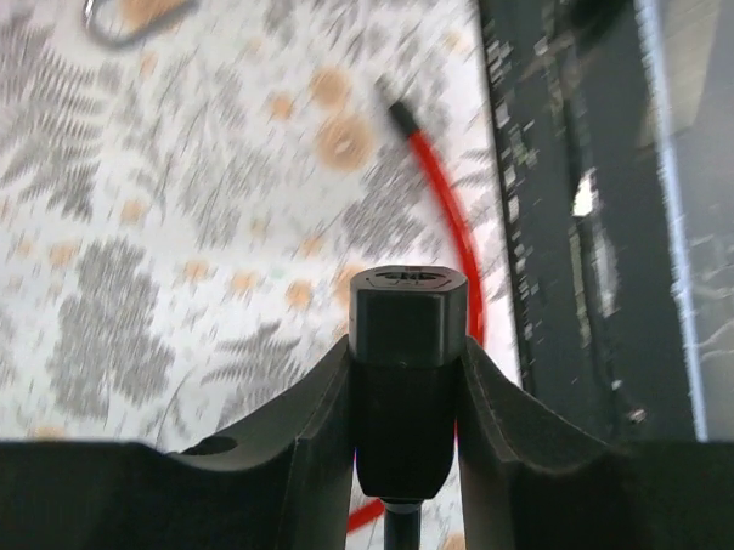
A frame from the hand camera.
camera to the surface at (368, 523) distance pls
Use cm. 38.6 cm.
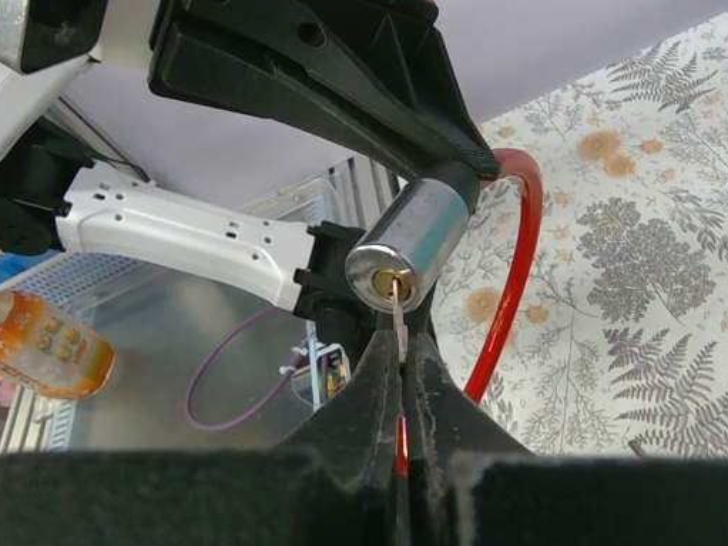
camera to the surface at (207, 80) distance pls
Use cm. 22.3 cm.
